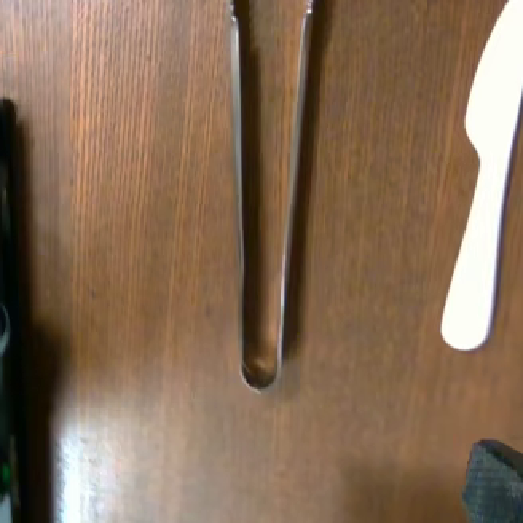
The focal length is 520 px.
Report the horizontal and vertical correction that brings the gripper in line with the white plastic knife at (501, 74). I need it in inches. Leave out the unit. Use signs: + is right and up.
(5.0, 2.2)
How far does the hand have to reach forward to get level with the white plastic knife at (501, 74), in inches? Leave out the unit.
7.3
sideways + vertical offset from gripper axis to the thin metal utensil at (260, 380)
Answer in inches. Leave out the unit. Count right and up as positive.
(0.8, -3.9)
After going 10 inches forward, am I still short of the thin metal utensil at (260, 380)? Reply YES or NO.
NO
